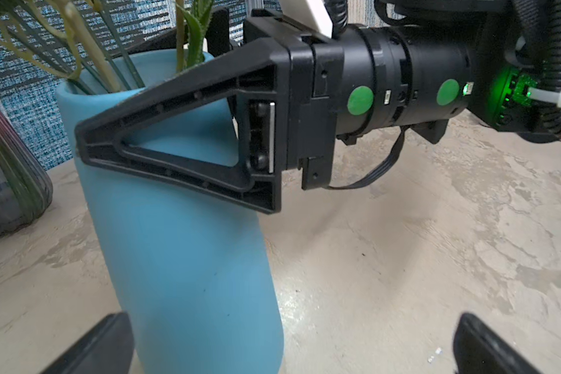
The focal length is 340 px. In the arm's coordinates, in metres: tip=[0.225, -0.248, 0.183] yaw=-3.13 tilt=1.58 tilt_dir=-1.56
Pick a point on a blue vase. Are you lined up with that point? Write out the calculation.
Blue vase: pixel (183, 244)
Where the gripper would land if it went straight down: below the image
Offset right in the image ~ -0.051 m
Offset up in the image ~ 0.062 m
Image right, in the arm's axes = (cos(yaw), sin(yaw)) = (cos(-3.13), sin(-3.13)) = (-1.000, -0.012)
Image up, in the arm's axes = (-sin(yaw), cos(yaw)) = (0.012, -1.000)
Move = offset right * image right + offset up * image up = -0.051 * (-1.000, -0.012) + 0.062 * (0.012, -1.000) = (0.052, -0.061) m
New position = tip + move = (0.225, -0.248) + (0.052, -0.061) = (0.277, -0.309) m
Distance to move = sqrt(0.052**2 + (-0.061)**2) = 0.080 m
Lined up (within 0.02 m)? 0.080 >= 0.02, so no
